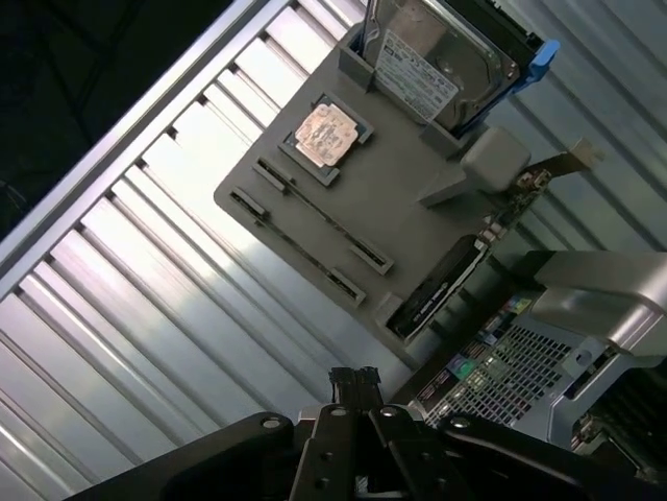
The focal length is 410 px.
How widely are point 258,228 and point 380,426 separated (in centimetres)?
28.0

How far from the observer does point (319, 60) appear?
1.204 feet

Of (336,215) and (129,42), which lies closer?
(336,215)

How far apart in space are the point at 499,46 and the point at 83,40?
1328mm

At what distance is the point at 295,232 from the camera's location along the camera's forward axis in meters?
0.36

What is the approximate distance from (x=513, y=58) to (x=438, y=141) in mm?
128

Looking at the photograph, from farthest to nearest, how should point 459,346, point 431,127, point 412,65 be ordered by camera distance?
point 459,346 > point 431,127 > point 412,65

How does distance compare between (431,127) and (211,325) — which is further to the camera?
(211,325)

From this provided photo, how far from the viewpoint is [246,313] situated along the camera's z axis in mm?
370

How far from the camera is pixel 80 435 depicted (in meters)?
0.37

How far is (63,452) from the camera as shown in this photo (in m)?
0.37

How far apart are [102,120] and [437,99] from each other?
115.5 cm

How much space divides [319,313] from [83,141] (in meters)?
1.12

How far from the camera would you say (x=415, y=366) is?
0.37 metres

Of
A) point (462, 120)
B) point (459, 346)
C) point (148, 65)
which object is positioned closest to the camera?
point (462, 120)

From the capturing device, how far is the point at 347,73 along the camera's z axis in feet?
1.17

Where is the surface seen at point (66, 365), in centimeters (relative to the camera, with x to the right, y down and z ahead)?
(-24.2, 10.0, 37.0)

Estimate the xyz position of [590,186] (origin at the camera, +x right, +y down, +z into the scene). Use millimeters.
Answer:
(241, -65, 379)

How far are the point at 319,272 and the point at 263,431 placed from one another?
26.5 centimetres

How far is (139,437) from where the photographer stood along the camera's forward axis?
370mm

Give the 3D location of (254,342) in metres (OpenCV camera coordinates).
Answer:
(-0.070, 0.078, 0.370)

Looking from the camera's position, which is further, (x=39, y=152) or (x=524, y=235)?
(x=39, y=152)

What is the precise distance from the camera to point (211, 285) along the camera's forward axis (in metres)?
0.37
